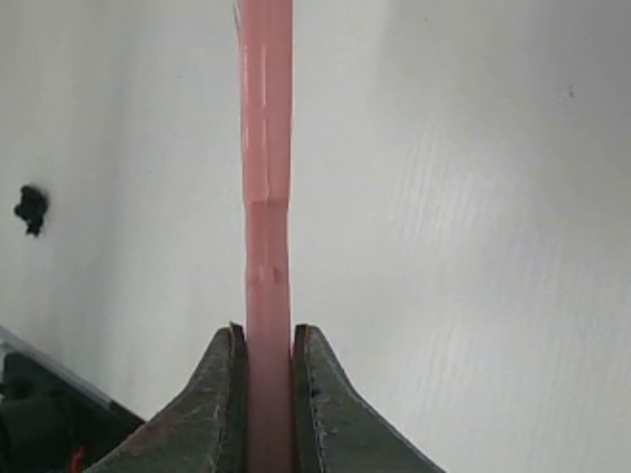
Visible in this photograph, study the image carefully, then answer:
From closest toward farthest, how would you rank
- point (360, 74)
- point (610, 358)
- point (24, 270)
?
point (610, 358)
point (360, 74)
point (24, 270)

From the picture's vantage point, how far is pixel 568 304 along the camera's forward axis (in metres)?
0.342

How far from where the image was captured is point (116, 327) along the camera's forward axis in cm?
57.0

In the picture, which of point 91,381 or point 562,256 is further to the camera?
point 91,381

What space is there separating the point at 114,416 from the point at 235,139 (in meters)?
0.244

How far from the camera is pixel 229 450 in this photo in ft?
0.293

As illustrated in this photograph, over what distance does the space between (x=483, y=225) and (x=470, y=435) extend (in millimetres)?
105

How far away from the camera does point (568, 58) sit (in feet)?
1.110

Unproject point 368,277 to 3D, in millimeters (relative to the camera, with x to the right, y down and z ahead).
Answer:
(29, 23, 415)

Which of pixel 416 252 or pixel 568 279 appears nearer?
pixel 568 279

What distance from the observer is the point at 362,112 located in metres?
0.413

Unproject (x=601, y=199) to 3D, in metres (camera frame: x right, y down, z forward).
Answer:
(0.124, -0.016, 0.331)

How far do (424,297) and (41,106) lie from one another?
1.310 ft

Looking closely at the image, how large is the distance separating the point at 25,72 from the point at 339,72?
1.144ft

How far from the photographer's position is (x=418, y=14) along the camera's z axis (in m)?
0.387

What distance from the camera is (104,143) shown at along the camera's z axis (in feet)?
1.880

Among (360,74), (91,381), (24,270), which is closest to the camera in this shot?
(360,74)

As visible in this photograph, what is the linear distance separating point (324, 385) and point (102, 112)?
1.645 feet

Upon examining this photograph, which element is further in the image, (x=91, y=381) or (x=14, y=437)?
(x=91, y=381)

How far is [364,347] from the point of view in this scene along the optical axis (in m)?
0.418

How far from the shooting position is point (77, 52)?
59.2cm

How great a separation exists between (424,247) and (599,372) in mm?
105

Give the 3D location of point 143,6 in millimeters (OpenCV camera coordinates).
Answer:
(-123, -164, 535)
